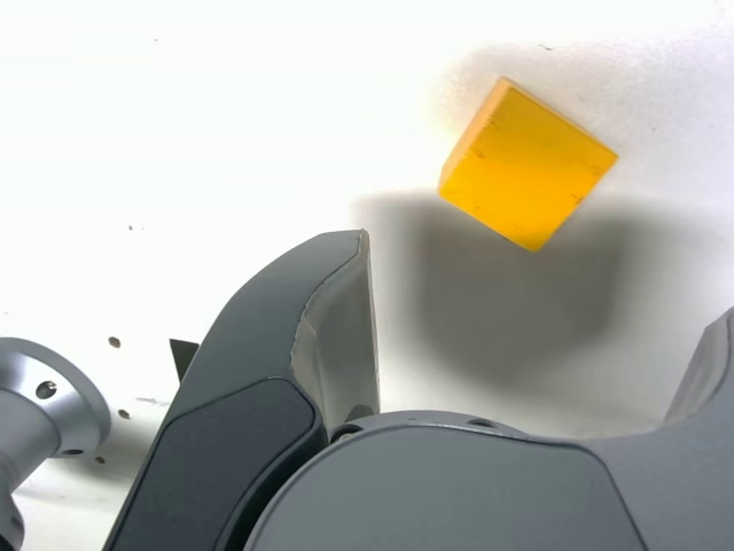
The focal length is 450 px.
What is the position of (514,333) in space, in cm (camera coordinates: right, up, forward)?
(7.4, -2.8, 21.8)

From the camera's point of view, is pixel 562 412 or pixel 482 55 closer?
pixel 482 55

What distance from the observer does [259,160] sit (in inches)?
7.98

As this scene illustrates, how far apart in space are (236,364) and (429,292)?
149mm

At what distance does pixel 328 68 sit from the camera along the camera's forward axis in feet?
0.583

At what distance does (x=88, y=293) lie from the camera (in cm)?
26.5

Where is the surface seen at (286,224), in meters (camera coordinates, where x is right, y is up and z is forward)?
(-0.037, 0.025, 0.216)

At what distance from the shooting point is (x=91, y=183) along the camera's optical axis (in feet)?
0.746

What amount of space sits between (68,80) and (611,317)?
0.892 feet

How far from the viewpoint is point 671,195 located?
0.174 meters

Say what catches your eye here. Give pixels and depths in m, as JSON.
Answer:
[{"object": "yellow cube", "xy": [526, 163], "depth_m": 0.142}]

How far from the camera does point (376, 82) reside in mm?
177

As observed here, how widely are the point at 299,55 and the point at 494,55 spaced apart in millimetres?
75

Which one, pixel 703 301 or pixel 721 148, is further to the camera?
pixel 703 301

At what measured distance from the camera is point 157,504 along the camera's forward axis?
0.059 meters

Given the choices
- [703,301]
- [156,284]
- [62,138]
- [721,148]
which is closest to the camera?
[721,148]

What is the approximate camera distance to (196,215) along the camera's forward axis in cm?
22.4

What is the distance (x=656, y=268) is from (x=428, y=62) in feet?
0.420
